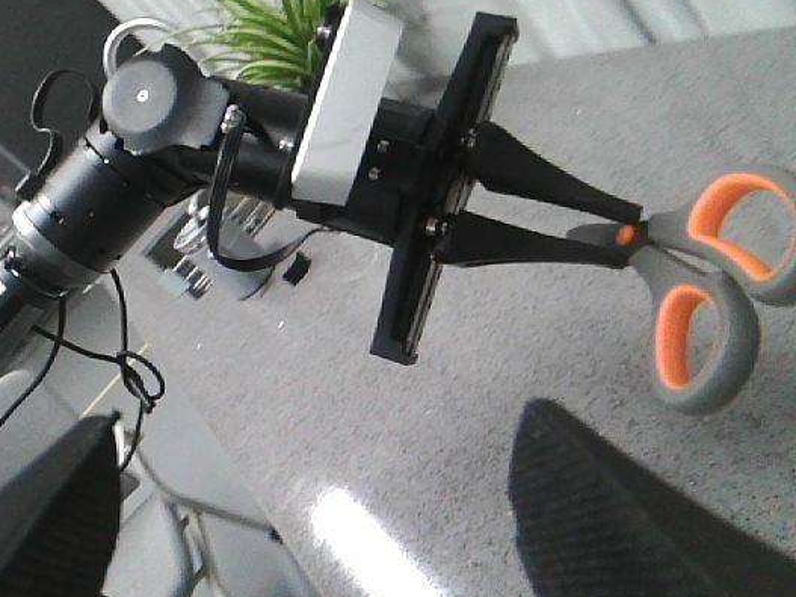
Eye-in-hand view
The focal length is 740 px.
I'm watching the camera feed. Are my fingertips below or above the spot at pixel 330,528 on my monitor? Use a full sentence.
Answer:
In the picture, the fingertips are above the spot at pixel 330,528.
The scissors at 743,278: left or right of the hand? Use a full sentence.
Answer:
To bring the tool in line with the scissors at 743,278, nudge it right.
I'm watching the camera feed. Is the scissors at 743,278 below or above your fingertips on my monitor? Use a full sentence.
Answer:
The scissors at 743,278 appears above the fingertips in the image.
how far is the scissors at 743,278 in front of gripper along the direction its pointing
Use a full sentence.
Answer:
In the pointing direction, the distance still to close between the jaws and the scissors at 743,278 is 9.7 centimeters.
